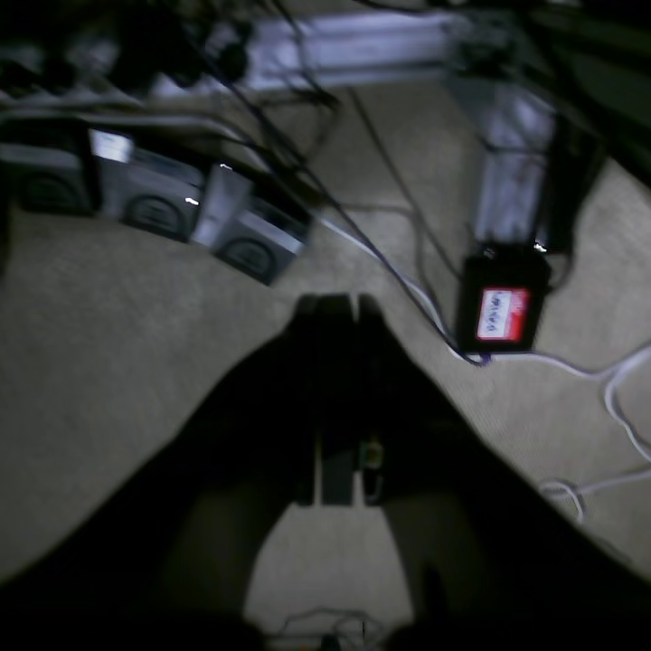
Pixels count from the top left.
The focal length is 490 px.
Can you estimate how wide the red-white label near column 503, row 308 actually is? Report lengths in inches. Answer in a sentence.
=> Side to side, the width of the red-white label near column 503, row 308 is about 2.4 in.
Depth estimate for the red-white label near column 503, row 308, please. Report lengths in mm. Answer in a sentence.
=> The red-white label near column 503, row 308 has a depth from the camera of 605 mm.
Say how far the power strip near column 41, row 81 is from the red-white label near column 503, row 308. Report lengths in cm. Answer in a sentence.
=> The direct distance between the power strip near column 41, row 81 and the red-white label near column 503, row 308 works out to 54.7 cm.
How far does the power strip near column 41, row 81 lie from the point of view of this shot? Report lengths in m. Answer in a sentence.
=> Along the camera's viewing axis, the power strip near column 41, row 81 is 0.459 m out.
